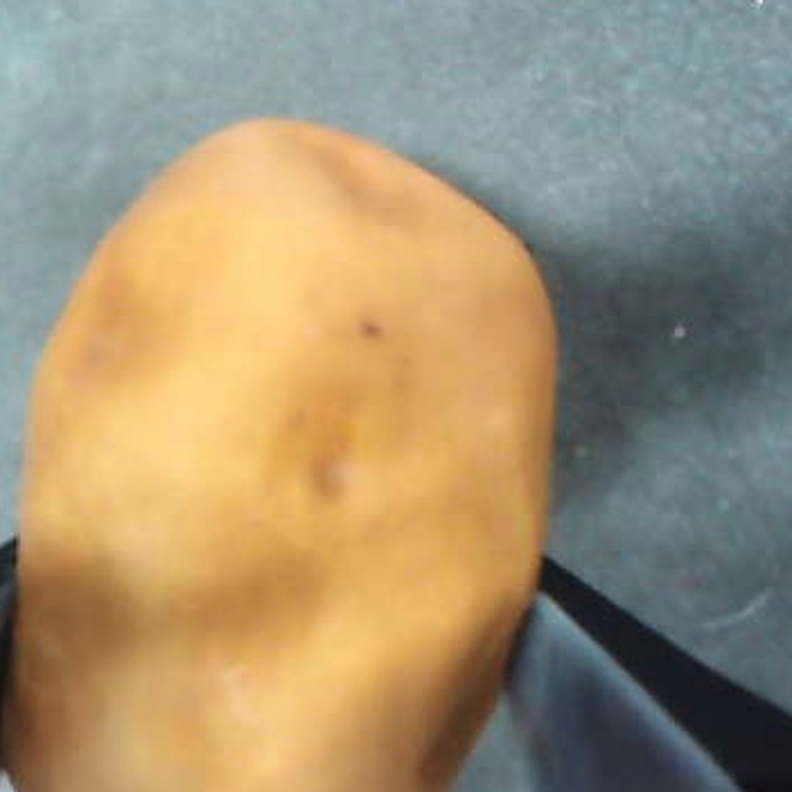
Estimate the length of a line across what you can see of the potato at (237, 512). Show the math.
Physical size ≈ 5.5 cm
Endpoints: (21, 496), (546, 537)
Size in pixels = sqrt((546 - 21)^2 + (537 - 496)^2) = 527 px
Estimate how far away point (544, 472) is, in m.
0.11
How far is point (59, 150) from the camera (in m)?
0.16
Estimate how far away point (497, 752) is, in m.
0.14
